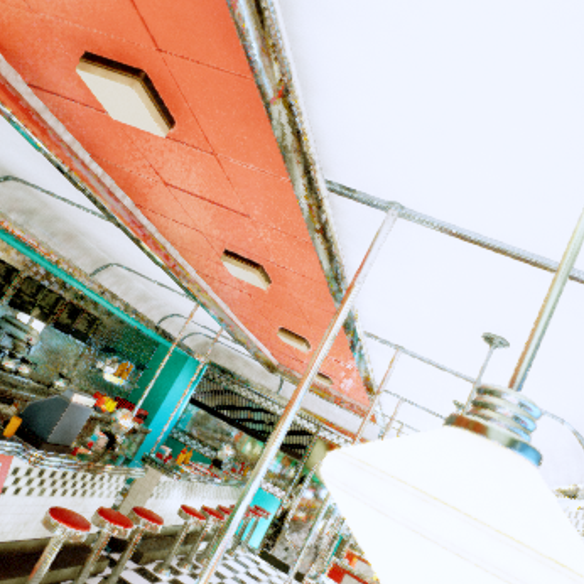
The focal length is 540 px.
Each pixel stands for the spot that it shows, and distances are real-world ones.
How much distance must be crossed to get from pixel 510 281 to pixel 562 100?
1.02 metres

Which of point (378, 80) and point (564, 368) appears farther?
point (564, 368)

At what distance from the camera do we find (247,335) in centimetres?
756

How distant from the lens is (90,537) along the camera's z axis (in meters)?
5.81

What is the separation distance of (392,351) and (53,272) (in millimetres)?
5286

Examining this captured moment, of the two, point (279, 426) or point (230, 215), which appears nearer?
point (279, 426)

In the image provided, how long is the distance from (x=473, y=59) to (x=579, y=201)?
0.54 m

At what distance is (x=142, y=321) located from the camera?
8.45 metres

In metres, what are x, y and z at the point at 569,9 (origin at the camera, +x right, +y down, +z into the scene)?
(0.53, -0.54, 1.05)

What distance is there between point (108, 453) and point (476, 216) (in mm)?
5065

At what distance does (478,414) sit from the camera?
2.52 feet

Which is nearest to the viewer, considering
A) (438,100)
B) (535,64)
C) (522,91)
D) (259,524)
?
(535,64)

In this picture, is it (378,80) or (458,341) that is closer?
(378,80)

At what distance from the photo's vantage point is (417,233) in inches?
85.9

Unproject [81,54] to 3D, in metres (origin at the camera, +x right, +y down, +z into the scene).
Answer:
(-0.95, -1.07, 2.52)

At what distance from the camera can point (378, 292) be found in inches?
120

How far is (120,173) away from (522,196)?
2.96 m

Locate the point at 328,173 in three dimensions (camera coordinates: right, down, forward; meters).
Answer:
(0.14, -0.45, 2.10)

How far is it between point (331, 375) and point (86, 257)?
11.8 ft

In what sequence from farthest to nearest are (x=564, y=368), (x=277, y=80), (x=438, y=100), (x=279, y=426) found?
(x=564, y=368) > (x=279, y=426) > (x=277, y=80) > (x=438, y=100)

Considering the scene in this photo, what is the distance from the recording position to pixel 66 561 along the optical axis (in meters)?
5.21

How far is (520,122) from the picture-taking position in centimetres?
137

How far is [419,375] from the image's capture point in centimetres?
440
